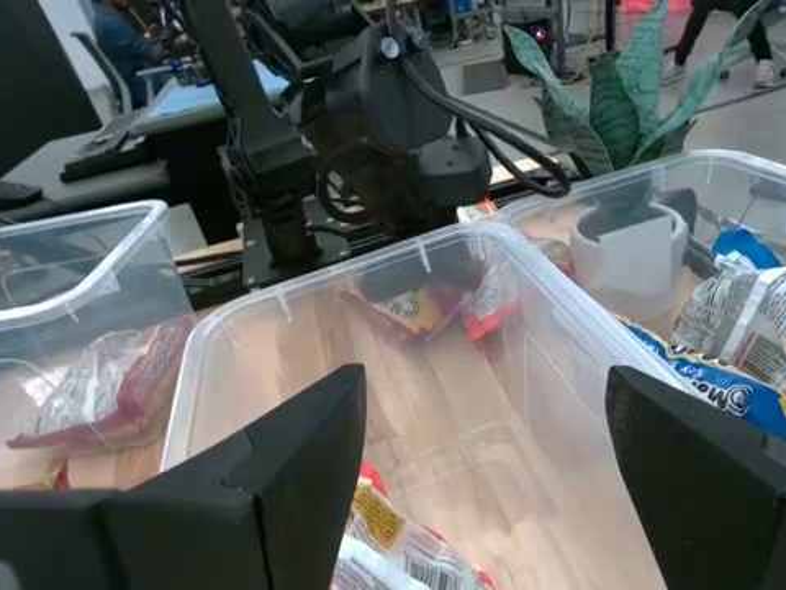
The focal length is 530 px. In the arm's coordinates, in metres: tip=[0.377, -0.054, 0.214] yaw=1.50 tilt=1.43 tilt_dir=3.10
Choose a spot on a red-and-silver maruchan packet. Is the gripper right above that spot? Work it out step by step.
Red-and-silver maruchan packet: pixel (393, 556)
Going straight down, the gripper lands: below the image
Error right in the image ~ -0.053 m
Error up in the image ~ 0.049 m
Image right, in the arm's axes = (cos(yaw), sin(yaw)) = (cos(1.50), sin(1.50)) = (0.071, 0.997)
Image up, in the arm's axes = (-sin(yaw), cos(yaw)) = (-0.997, 0.071)
Move = error right * image right + error up * image up = -0.053 * (0.071, 0.997) + 0.049 * (-0.997, 0.071) = (-0.053, -0.049) m
Target = tip + move = (0.377, -0.054) + (-0.053, -0.049) = (0.324, -0.103) m
Distance to move = sqrt((-0.053)**2 + (-0.049)**2) = 0.072 m
Lined up (within 0.02 m)? 0.072 >= 0.02, so no
